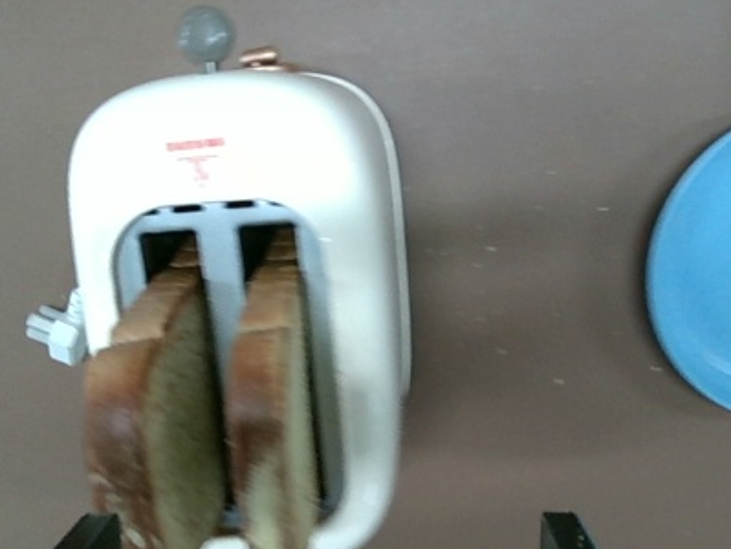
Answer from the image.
depth from camera for the spot at (512,2)
Round it. Answer: 16 inches
Depth of the spot at (508,30) from the viewer? Round it. Answer: 16 inches
How far does the camera sit from the spot at (196,238)? Round it. Answer: 11 inches
Now determine: the spot at (327,178) or the spot at (10,271), which is farther from the camera? Answer: the spot at (10,271)
What's the camera depth reading for the spot at (314,92)? Round it. Answer: 11 inches
The spot at (226,434) — depth? Round it. Answer: 13 inches
